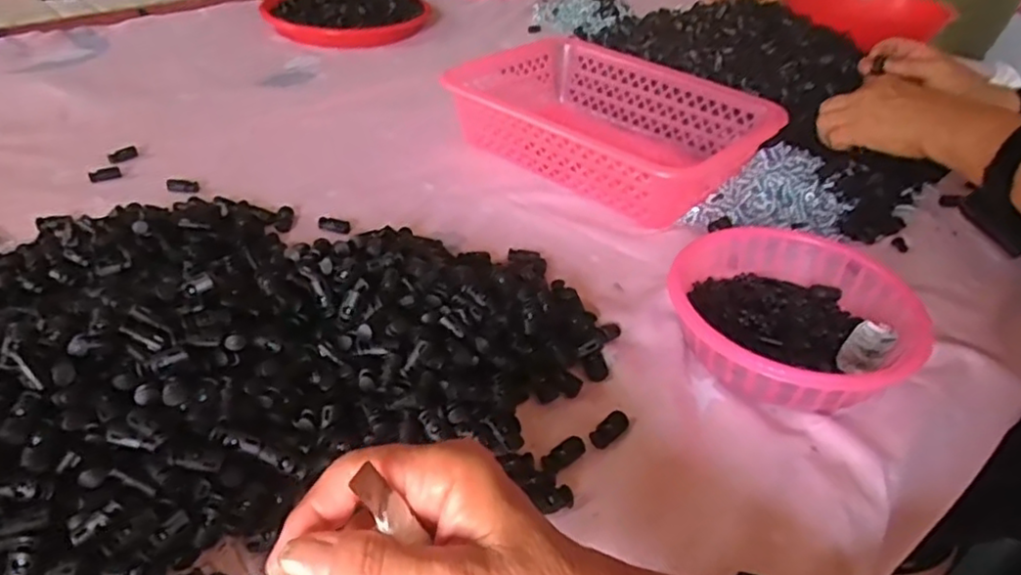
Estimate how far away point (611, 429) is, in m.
0.422
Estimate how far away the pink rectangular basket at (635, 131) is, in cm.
70.5
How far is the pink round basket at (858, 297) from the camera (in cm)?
48.9
